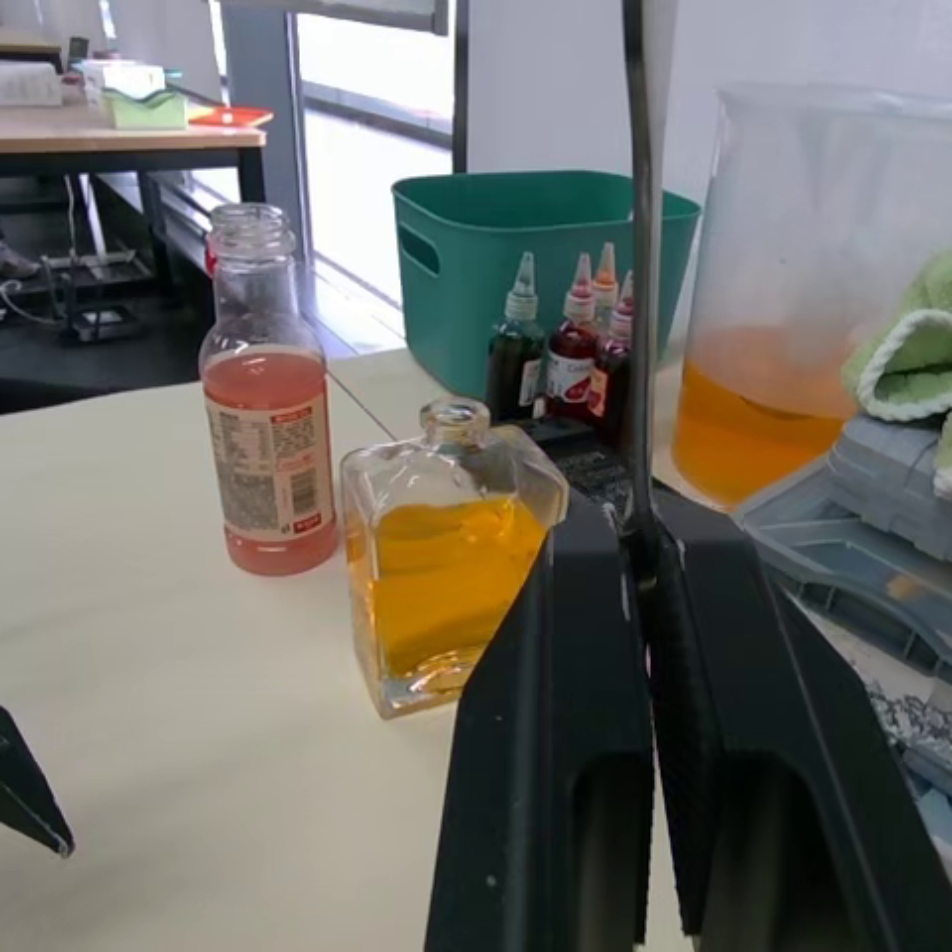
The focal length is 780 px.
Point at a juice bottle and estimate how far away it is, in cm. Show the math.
Pixel: (260, 352)
Opposite edges: (249, 206), (279, 574)
Apparent span = √((279 - 249)² + (574 - 206)²) = 369 px
Actual span ≈ 19.3 cm
Depth = focal length × actual span / apparent span = 780 × 19.3 / 369 = 40.8 cm
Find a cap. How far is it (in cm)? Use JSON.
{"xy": [520, 302], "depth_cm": 53.1}
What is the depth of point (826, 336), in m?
0.467
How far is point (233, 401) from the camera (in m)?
0.383
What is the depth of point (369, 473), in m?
0.329
